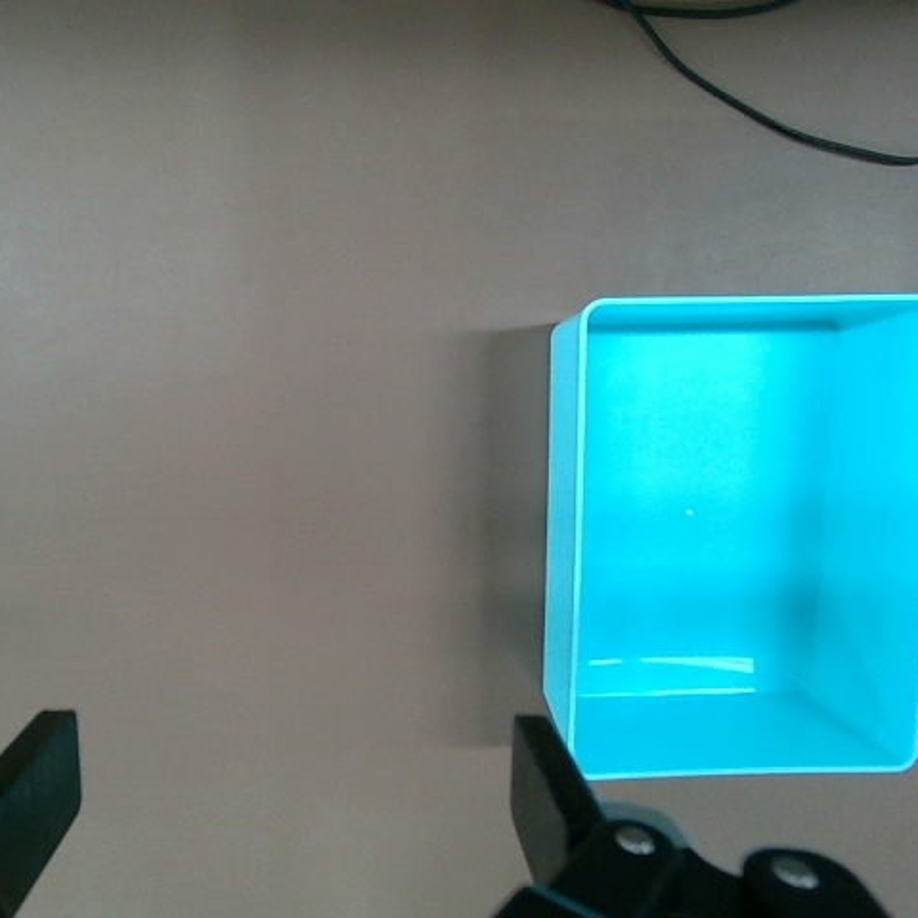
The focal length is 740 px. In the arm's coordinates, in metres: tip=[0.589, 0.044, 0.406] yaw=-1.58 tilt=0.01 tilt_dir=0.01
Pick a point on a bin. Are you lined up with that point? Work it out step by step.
Bin: at (561, 555)
Where the gripper would land: (331, 484)
Error right in the picture ≈ 0.159 m
Error up in the picture ≈ -0.046 m
Picture right, in the arm's axes = (cos(yaw), sin(yaw)) = (cos(-1.58), sin(-1.58)) = (-0.009, -1.000)
Picture up, in the arm's axes = (-sin(yaw), cos(yaw)) = (1.000, -0.009)
Move = error right * picture right + error up * picture up = 0.159 * (-0.009, -1.000) + (-0.046) * (1.000, -0.009) = (-0.047, -0.159) m
Goal = tip + move = (0.589, 0.044) + (-0.047, -0.159) = (0.542, -0.115) m
Length of the move = sqrt((-0.047)^2 + (-0.159)^2) = 0.166 m
Lined up (within 0.02 m)? 0.166 >= 0.02, so no
